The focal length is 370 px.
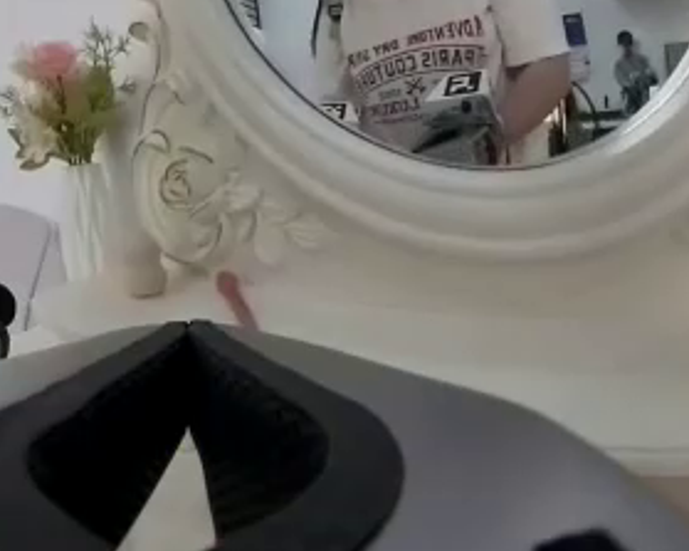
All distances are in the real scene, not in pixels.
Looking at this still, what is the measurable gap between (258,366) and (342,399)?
0.022 m

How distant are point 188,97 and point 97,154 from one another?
154 millimetres

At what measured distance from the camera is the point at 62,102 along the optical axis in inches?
10.27

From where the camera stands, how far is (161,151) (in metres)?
0.311

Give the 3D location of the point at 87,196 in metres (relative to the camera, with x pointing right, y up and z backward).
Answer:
(-0.278, 0.073, -0.341)

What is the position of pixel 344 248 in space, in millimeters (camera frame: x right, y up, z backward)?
(0, 20, -292)

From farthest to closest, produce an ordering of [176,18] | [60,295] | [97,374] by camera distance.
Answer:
[60,295]
[176,18]
[97,374]

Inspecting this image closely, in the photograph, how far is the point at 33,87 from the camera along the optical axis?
23.6cm

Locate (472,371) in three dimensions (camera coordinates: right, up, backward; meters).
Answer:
(0.091, -0.069, -0.289)

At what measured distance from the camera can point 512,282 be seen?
0.265 meters

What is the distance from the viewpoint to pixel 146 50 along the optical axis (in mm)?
270

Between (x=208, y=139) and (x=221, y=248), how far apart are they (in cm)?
9.9

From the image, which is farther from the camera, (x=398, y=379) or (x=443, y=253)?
(x=443, y=253)

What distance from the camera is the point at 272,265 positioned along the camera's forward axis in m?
0.318

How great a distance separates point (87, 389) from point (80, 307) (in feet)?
0.967

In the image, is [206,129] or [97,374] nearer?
[97,374]

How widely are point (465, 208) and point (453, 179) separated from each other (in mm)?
20

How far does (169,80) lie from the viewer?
0.892 feet

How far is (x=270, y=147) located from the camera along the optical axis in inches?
10.47

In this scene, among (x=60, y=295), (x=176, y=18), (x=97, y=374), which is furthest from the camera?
(x=60, y=295)

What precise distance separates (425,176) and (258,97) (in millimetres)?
131

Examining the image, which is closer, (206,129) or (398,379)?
(398,379)

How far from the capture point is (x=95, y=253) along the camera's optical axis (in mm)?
352
